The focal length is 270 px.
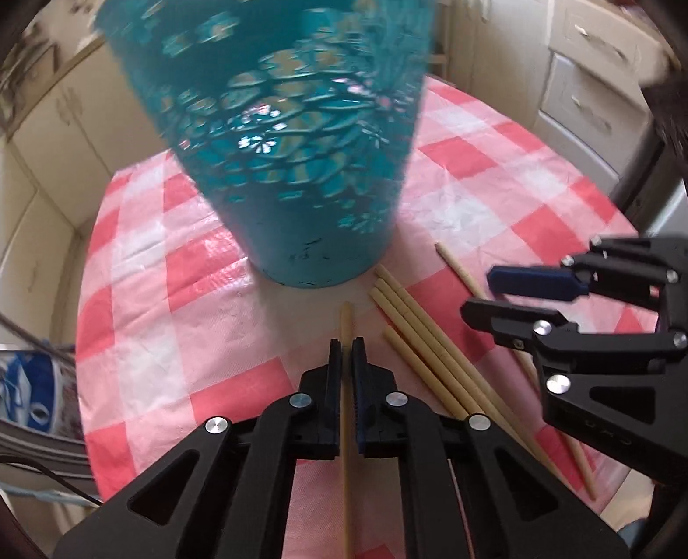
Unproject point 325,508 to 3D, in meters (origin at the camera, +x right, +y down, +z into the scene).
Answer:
(-0.008, 0.103, 0.089)

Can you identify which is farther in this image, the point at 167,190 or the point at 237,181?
the point at 167,190

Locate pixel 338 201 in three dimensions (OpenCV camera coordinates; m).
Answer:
(-0.002, -0.028, 0.096)

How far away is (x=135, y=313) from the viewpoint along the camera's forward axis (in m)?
0.146

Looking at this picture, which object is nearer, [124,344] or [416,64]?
[416,64]

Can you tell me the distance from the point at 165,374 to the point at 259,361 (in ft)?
0.205

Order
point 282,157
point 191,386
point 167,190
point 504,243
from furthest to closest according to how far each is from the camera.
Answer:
point 167,190, point 504,243, point 191,386, point 282,157

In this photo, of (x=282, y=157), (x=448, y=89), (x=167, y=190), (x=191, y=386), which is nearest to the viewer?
(x=282, y=157)

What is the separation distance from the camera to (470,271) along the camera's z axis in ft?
0.488

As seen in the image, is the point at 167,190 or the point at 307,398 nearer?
the point at 307,398

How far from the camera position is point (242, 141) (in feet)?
0.214

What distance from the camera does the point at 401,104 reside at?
0.241 feet

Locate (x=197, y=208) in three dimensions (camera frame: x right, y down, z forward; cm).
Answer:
(-12.2, -5.9, 19.5)

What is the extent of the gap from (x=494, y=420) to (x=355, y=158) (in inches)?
5.08

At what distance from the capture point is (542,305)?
0.132m

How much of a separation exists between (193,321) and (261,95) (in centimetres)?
13.4

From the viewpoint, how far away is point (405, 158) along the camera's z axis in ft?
0.337

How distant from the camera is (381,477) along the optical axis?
0.316 feet

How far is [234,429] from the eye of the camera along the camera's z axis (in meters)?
0.066

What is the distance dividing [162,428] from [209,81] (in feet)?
0.525

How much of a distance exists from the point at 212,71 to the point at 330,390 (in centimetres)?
10.0

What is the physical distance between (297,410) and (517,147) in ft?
0.981

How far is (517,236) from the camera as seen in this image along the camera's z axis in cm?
15.9
